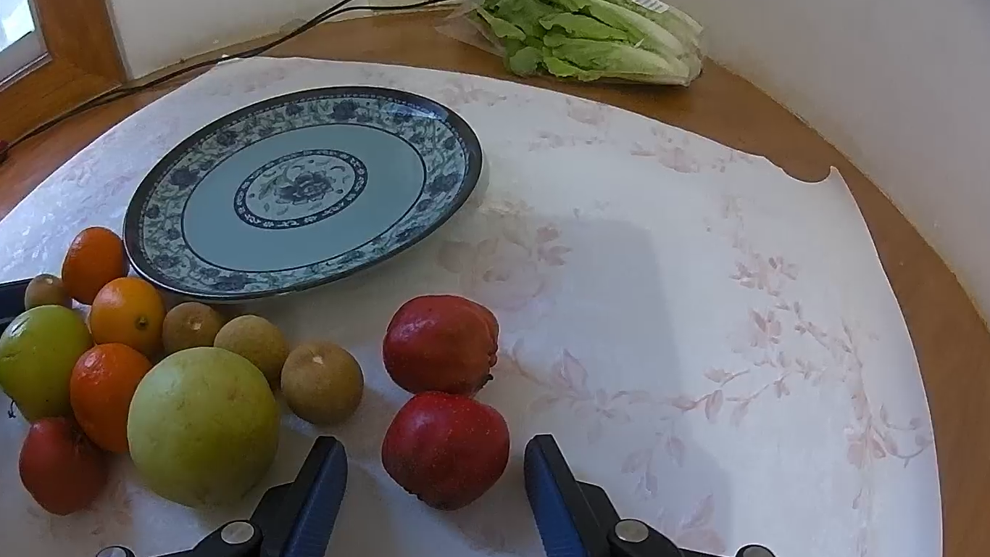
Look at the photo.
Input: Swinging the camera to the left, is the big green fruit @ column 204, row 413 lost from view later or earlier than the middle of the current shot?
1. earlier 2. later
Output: 2
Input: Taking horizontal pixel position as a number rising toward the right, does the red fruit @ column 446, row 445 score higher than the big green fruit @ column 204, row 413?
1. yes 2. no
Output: 1
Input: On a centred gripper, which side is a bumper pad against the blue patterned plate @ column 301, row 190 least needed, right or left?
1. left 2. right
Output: 2
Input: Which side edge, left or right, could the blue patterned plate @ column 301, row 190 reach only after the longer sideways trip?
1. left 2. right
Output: 2
